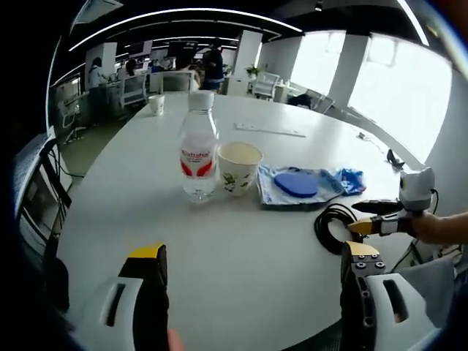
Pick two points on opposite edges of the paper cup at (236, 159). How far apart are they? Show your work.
Physical span: about 9.0 cm
Opposite edges: (225, 190), (244, 142)
Span in the image = sqrt((244 - 225)^2 + (190 - 142)^2) = 52 px
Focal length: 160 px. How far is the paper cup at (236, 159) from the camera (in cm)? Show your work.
Depth = focal length * physical span / span in the image = 160 * 9.0 / 52 = 27.7 cm
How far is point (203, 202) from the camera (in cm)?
25.6
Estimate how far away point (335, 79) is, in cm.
223.9
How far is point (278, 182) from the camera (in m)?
0.315
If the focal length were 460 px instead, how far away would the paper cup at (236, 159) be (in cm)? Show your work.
Depth = focal length * physical span / span in the image = 460 * 9.0 / 52 = 79.6 cm
